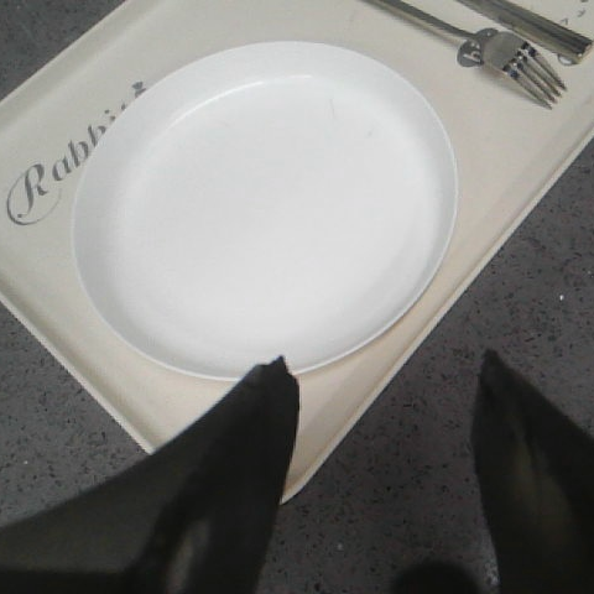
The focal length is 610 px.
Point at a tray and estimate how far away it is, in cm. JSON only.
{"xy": [514, 145], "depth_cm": 31.1}
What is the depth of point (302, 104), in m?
0.33
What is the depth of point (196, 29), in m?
0.36
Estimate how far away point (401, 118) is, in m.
0.32
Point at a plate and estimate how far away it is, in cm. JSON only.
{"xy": [266, 203], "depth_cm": 30.8}
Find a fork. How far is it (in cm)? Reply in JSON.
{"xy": [503, 52], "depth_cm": 32.8}
